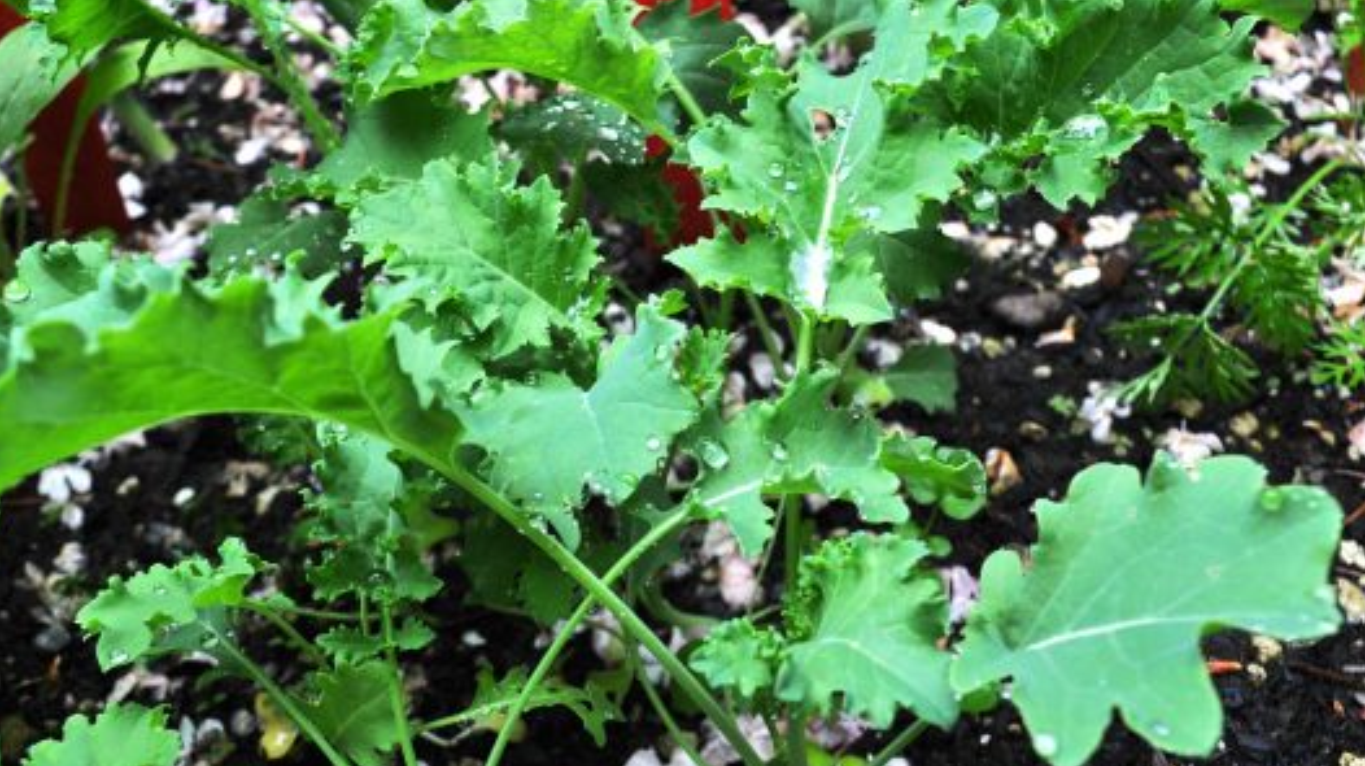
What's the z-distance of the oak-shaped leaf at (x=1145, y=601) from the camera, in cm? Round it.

Approx. 58 centimetres

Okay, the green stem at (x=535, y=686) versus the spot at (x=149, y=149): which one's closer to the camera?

The green stem at (x=535, y=686)

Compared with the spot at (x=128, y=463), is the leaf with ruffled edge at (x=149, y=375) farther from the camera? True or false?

False

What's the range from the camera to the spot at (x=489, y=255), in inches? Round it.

Approx. 26 inches

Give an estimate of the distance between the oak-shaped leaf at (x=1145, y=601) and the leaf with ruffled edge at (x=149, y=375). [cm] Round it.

Approx. 22 centimetres

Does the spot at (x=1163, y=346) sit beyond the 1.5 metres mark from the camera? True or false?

False

